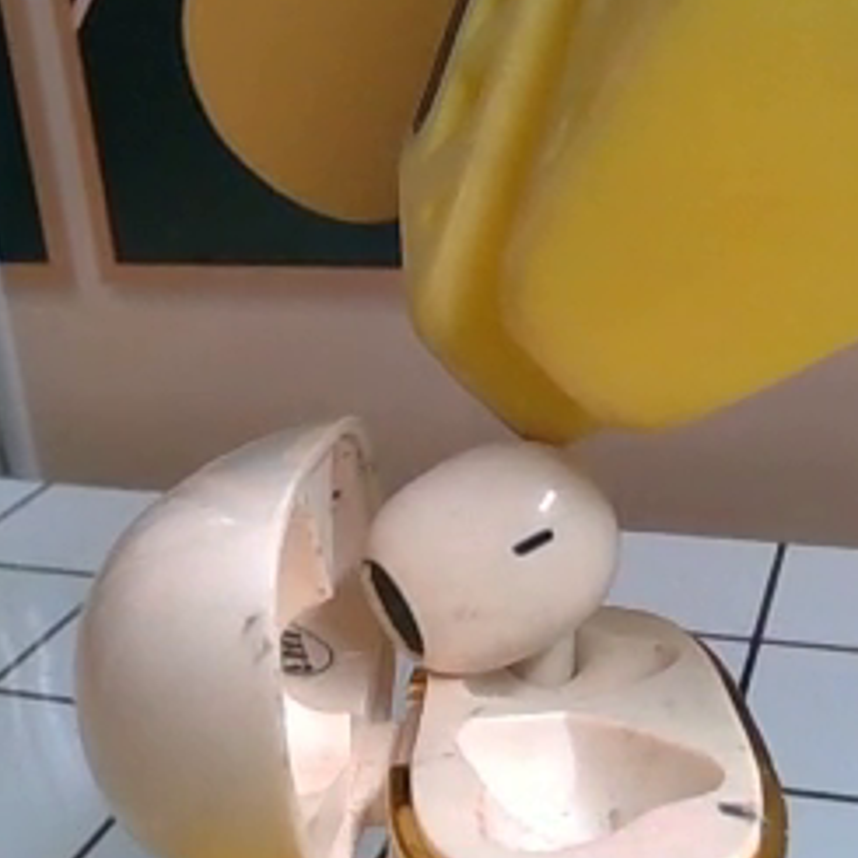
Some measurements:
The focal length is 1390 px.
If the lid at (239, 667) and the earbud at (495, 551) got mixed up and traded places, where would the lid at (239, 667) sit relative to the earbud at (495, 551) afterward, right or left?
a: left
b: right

b

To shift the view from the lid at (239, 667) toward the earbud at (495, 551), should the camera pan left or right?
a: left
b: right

b

